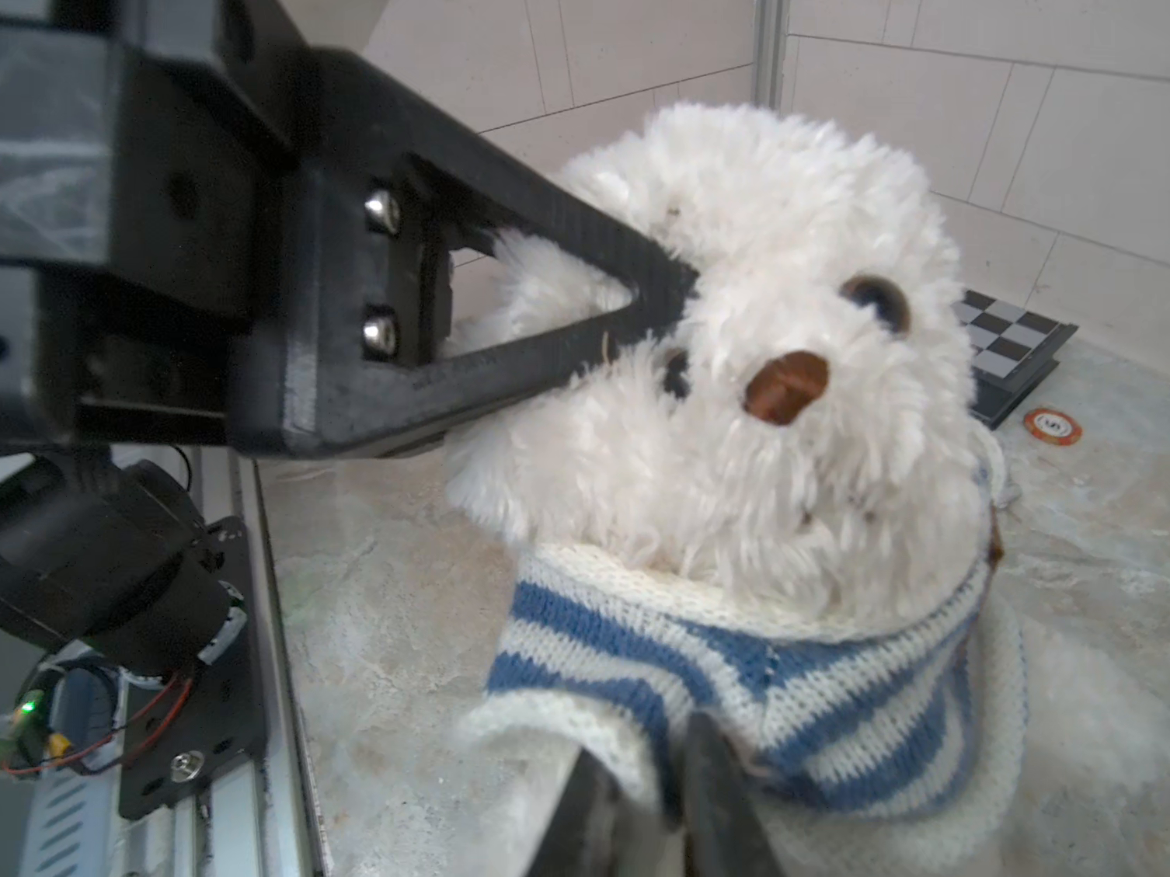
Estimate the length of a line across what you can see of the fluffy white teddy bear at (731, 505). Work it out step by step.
Physical size ≈ 12.7 cm
Edges: (703, 107), (752, 784)
Size in the image = √((752 - 703)² + (784 - 107)²) = 679 px
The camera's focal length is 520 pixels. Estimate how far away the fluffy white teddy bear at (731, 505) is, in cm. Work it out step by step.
Depth = focal length × physical size / size in the image = 520 × 12.7 / 679 = 9.7 cm
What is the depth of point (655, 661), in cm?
9.4
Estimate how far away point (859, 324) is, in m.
0.098
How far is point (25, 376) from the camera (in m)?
0.062
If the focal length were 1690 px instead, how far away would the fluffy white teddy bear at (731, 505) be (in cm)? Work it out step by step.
Depth = focal length × physical size / size in the image = 1690 × 12.7 / 679 = 31.6 cm
